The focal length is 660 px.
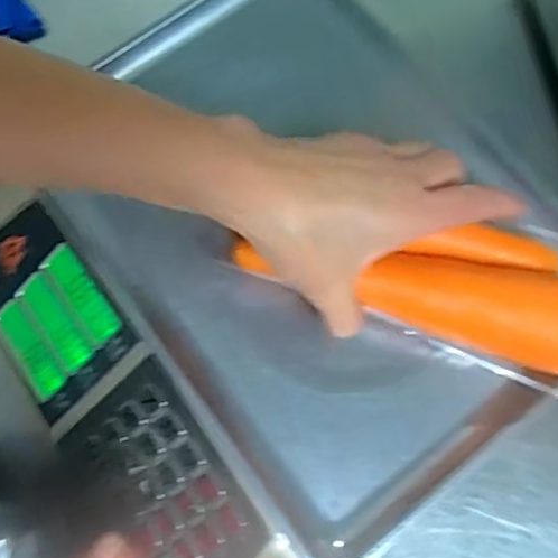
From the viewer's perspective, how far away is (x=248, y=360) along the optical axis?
0.394 meters

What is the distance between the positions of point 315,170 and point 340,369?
0.128 meters

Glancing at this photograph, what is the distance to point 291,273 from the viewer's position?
0.327m

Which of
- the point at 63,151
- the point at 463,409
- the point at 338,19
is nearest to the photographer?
the point at 63,151

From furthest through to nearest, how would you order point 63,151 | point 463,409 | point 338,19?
point 338,19 → point 463,409 → point 63,151

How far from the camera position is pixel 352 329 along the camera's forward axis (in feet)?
1.143

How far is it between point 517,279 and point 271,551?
204mm

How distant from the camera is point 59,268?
1.452ft

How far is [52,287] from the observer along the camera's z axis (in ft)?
1.468

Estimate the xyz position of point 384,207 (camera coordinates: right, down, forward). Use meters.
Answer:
(0.052, -0.035, 0.324)

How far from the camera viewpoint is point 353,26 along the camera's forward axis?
43.5cm

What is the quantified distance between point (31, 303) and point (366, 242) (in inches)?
9.91

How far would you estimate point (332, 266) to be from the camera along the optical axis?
1.078 feet

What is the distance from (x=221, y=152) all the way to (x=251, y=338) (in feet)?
0.422

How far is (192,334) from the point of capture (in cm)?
39.6

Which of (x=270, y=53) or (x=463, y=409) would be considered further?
(x=270, y=53)

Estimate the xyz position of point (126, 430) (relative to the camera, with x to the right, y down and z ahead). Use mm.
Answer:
(-97, 96, 422)

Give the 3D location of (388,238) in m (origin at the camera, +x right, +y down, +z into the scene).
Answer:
(0.054, -0.021, 0.330)

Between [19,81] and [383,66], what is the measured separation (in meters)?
0.248

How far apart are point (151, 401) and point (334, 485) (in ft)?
0.400

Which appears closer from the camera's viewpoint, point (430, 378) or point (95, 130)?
point (95, 130)

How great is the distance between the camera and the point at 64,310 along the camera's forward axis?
1.464ft

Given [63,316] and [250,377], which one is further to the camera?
[63,316]
